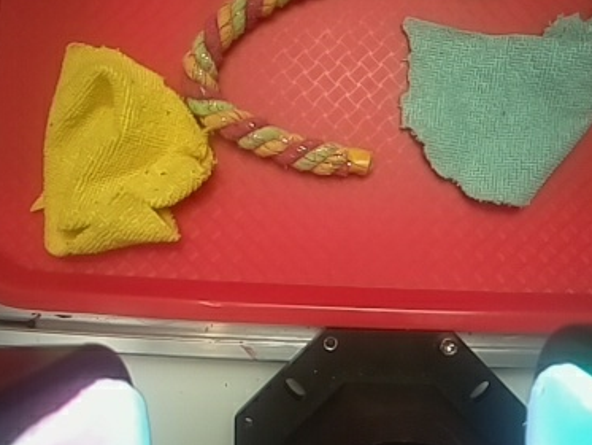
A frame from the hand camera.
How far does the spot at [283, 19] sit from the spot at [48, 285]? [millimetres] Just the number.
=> 196
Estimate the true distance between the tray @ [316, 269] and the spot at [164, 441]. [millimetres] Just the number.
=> 127
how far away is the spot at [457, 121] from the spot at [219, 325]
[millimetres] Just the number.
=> 172
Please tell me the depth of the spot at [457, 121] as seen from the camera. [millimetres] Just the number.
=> 280
